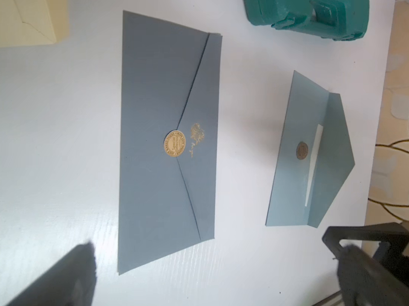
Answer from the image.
Project the fingertip-to-round gold seal at (175,143) vector onto the approach axis: how long is it?
=> I'd say 15.5 cm.
In the approach direction, what's the distance between the fingertips and the small gold emblem at (198,135)?
=> 17.4 cm ahead.
Looking down from my wrist, is the small gold emblem at (198,135) off to my left? (Y/N)
=> Y
Should the TCP slide left or right to align with the round gold seal at (175,143)?
=> I'd say left.
